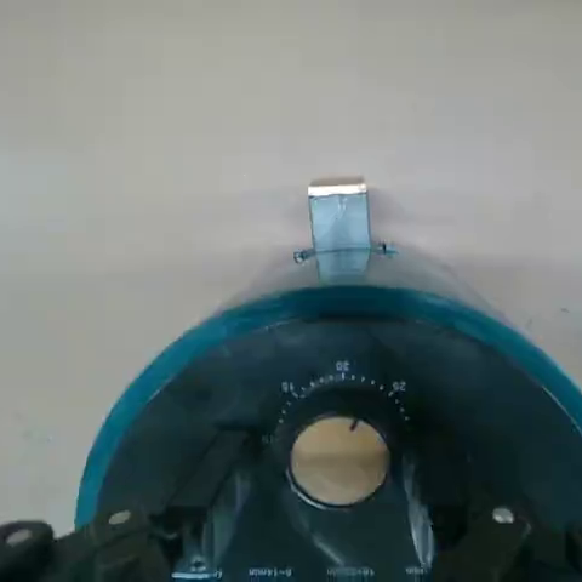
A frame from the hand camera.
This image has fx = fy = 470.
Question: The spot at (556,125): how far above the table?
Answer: about 0.0 cm

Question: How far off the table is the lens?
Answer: about 41.6 cm

